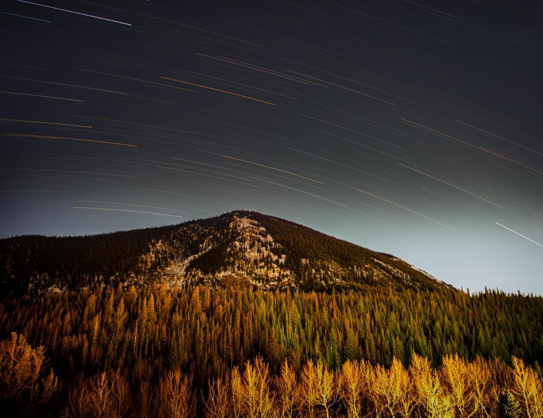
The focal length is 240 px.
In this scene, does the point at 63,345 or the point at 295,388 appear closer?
the point at 295,388

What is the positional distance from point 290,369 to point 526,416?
49257 mm

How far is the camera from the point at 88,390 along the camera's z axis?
5284 centimetres

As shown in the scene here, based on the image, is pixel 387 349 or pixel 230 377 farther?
pixel 387 349

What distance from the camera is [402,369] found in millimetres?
65812

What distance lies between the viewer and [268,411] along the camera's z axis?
46.9 metres

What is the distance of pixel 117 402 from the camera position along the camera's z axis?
144 ft

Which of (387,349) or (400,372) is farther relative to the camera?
(387,349)

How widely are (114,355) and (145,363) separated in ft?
41.7

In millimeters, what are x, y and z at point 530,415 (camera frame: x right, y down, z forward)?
(49502, 39469, 45406)

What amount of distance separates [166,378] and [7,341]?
37.0 meters

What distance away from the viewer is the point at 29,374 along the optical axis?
45.9 metres

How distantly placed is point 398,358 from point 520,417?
3401cm

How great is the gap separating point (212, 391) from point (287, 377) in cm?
1698

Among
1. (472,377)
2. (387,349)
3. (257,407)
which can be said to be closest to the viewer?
(257,407)

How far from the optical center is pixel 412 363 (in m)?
71.5

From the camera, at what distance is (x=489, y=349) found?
76438mm

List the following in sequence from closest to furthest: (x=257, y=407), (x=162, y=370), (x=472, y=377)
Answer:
(x=257, y=407) → (x=472, y=377) → (x=162, y=370)

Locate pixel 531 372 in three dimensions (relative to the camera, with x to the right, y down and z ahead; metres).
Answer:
(61.07, 38.36, 55.81)

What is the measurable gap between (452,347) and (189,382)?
8158cm

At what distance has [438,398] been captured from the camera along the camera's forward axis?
47.5 meters

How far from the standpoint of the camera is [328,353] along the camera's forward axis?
7381cm

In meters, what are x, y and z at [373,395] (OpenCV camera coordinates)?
(22.60, 41.34, 52.66)
